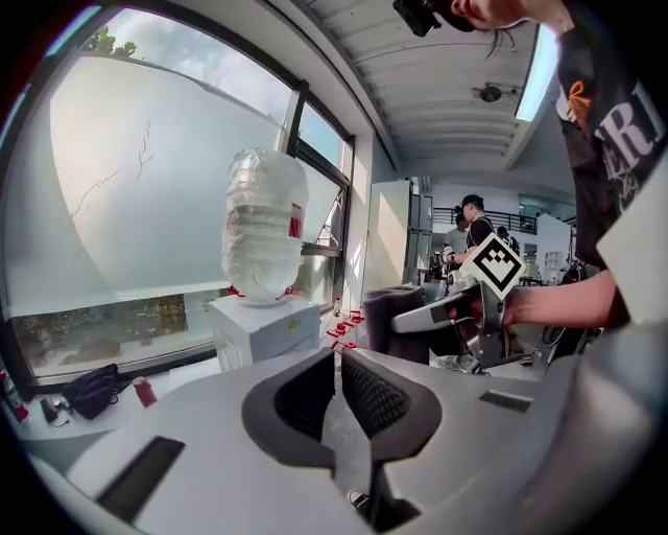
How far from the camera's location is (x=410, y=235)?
5.444 ft

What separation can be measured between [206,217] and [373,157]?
1.764 meters

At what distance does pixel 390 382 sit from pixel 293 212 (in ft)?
1.560

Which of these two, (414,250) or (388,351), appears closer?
(388,351)

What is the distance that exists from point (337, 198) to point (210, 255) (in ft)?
4.642

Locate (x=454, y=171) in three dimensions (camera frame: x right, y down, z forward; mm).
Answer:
(1900, -1593, 1968)

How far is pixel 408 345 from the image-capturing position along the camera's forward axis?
0.659 ft

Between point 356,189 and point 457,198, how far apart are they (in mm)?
5171

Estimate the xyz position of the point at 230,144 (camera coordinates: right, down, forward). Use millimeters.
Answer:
(-651, -764, 702)

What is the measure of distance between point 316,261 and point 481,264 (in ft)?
5.501

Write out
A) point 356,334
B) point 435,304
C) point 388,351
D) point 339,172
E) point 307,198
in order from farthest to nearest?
point 339,172, point 356,334, point 307,198, point 388,351, point 435,304

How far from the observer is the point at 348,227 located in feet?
5.758

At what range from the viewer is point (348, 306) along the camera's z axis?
5.908ft

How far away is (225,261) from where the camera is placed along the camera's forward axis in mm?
403

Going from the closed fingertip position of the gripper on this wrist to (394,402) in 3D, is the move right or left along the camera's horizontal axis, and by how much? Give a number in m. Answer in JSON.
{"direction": "right", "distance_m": 0.018}

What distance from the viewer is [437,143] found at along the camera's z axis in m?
1.738

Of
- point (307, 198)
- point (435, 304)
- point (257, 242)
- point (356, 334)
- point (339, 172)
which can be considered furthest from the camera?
point (339, 172)

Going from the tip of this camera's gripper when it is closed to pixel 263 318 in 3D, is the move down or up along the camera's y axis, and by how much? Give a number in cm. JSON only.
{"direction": "down", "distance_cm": 7.8}

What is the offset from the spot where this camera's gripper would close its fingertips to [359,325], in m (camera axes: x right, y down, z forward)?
(0.181, 0.416, 1.177)

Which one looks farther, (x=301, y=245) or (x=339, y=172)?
(x=339, y=172)

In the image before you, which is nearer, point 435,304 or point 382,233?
point 435,304

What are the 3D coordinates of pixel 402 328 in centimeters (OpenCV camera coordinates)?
(8.7, 7.8, 19.5)

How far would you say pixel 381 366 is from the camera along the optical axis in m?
0.079

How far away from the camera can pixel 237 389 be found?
0.051 metres

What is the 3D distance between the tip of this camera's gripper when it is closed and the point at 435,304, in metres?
0.134

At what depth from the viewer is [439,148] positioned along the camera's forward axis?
6.023 ft

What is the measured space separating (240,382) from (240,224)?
0.424m
